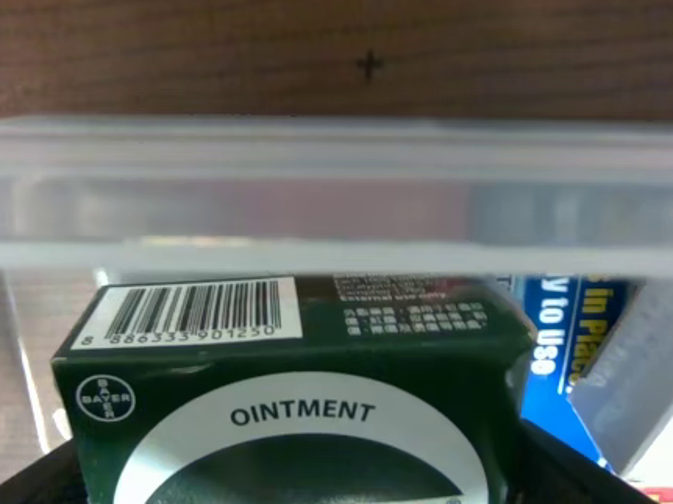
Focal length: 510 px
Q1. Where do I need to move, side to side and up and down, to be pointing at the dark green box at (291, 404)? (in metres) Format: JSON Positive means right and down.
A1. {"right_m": 0.000, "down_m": -0.026}

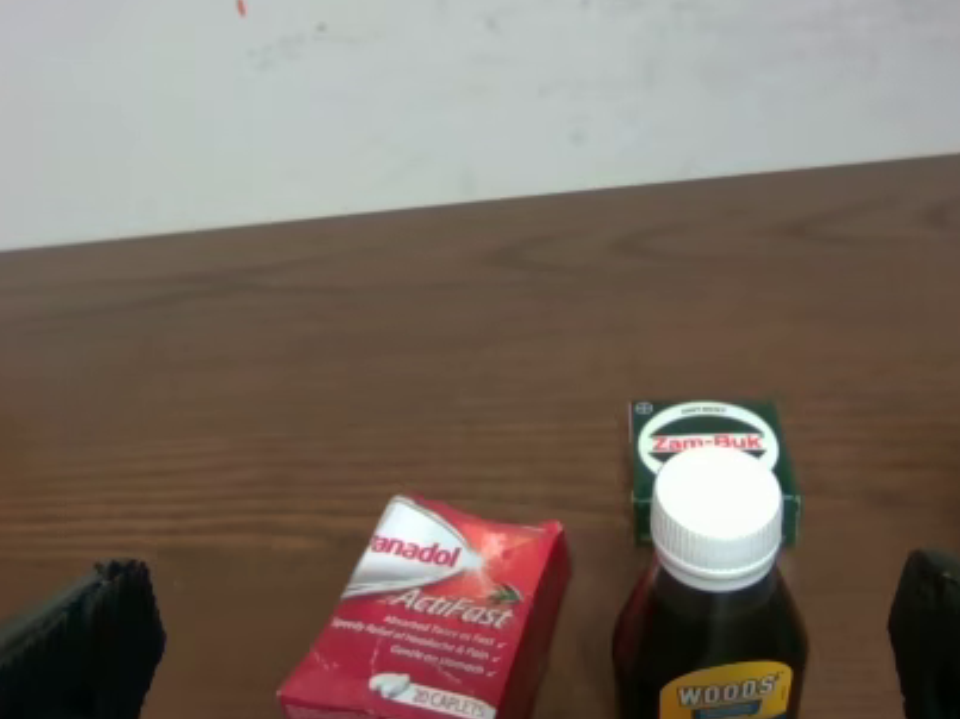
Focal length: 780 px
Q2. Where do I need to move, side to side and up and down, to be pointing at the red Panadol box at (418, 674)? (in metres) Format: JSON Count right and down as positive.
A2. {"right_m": -0.026, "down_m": 0.128}

